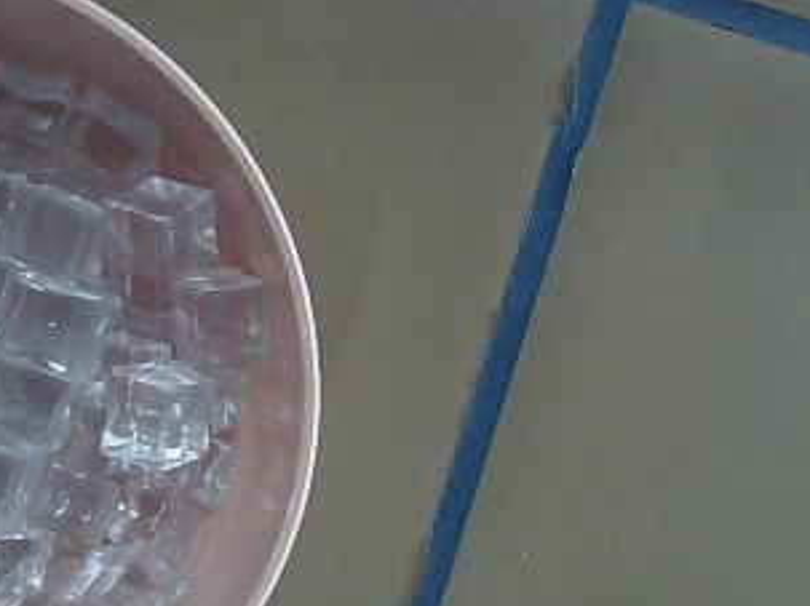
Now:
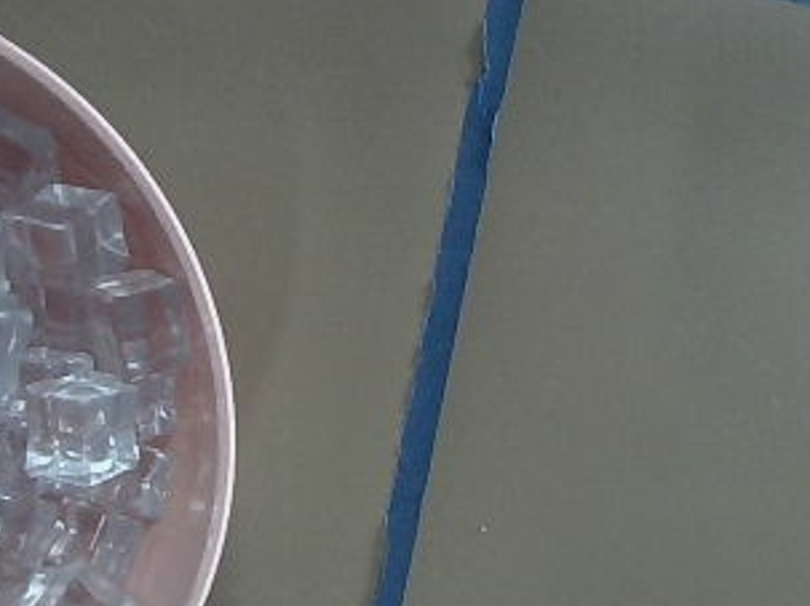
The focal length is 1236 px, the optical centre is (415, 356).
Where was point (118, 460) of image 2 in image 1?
[189, 449]
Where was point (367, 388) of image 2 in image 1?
[425, 404]
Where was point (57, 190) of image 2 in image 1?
[156, 183]
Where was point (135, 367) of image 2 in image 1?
[215, 361]
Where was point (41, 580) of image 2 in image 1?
[99, 558]
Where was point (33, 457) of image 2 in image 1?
[108, 438]
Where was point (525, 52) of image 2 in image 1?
[612, 97]
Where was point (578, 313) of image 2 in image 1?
[637, 354]
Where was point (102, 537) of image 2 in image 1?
[163, 522]
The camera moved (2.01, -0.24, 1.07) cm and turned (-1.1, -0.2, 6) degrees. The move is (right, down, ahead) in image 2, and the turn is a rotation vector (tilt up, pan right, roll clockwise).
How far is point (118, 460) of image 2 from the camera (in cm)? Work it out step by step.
Match in image 1: (189, 449)
Lens distortion: small
Without the rotation = (189, 449) rotated by (1.1, 0.2, -6) degrees = (203, 448)
Disparity in x = 203 - 118 = 85 px
Pixels from centre = 203 - 415 = -212 px
Depth = (focal length * move right - pixels from centre * move ahead) / disparity = (1236 * 2.01 - (-212) * 1.07) / 85 = (2484.36 - (-226.84)) / 85 = 2711.2 / 85 = 31.9 cm
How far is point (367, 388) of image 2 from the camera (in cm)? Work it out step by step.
Match in image 1: (425, 404)
Lens distortion: small
Without the rotation = (425, 404) rotated by (1.1, 0.2, -6) degrees = (433, 379)
Disparity in x = 433 - 367 = 66 px
Pixels from centre = 433 - 415 = 18 px
Depth = (focal length * move right - pixels from centre * move ahead) / disparity = (1236 * 2.01 - 18 * 1.07) / 66 = (2484.36 - 19.26) / 66 = 2465.1 / 66 = 37.4 cm
